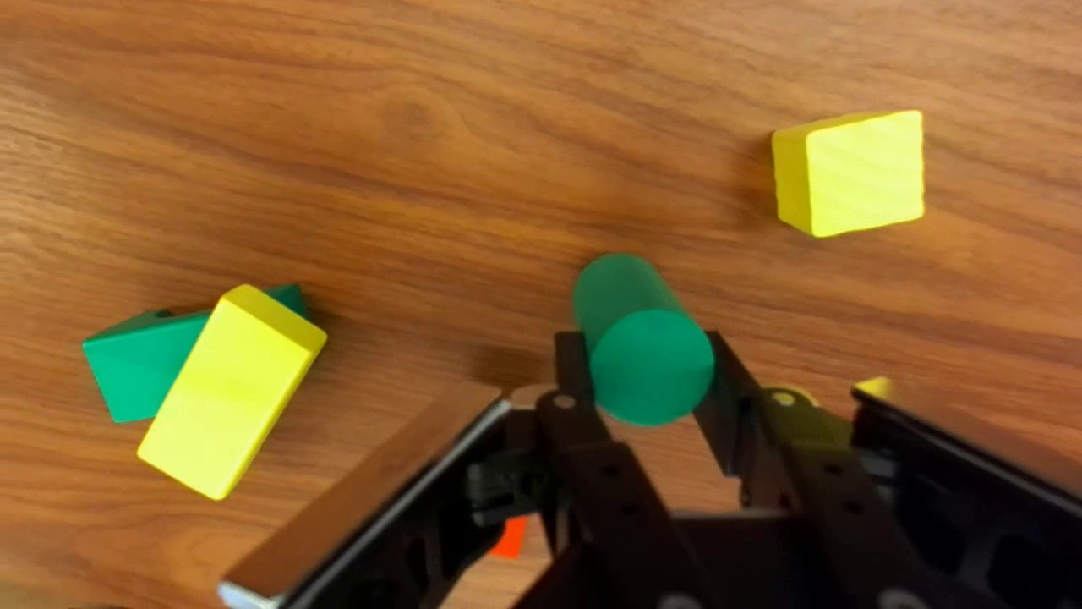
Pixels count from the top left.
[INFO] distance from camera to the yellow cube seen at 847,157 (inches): 6
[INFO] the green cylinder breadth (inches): 1
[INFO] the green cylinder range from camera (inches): 6
